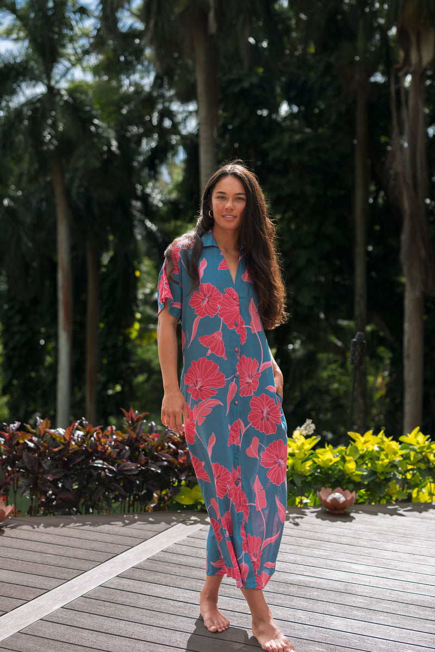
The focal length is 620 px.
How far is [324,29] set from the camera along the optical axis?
1003 centimetres

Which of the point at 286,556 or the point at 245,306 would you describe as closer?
the point at 245,306

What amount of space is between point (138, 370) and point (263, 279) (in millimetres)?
14895

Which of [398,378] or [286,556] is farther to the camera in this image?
[398,378]

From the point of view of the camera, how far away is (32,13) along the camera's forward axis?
10.6 meters

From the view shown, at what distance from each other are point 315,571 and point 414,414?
5951 mm

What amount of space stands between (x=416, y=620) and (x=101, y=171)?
10.4 metres

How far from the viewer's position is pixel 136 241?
1275cm

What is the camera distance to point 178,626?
2.05 m

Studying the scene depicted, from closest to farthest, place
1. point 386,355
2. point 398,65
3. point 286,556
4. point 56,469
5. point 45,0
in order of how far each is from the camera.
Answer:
point 286,556, point 56,469, point 398,65, point 45,0, point 386,355

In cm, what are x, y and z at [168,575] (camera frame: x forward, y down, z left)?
(250, 101, 20)

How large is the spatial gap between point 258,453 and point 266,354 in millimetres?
334

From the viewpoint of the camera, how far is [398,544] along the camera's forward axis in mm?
2926

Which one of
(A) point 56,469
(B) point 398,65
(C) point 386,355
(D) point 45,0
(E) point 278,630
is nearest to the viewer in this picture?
(E) point 278,630

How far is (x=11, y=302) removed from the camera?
14703mm

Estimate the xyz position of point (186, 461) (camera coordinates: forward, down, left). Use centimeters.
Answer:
(365, 80, 18)

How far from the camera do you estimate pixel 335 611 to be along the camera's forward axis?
86.0 inches

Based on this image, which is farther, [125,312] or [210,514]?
[125,312]

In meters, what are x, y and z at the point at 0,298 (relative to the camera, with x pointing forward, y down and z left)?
(14.85, -0.67, 5.20)

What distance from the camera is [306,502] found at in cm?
369

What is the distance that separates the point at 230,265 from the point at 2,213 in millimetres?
11580

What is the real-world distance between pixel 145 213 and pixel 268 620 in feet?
38.2

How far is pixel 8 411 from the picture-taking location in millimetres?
15188
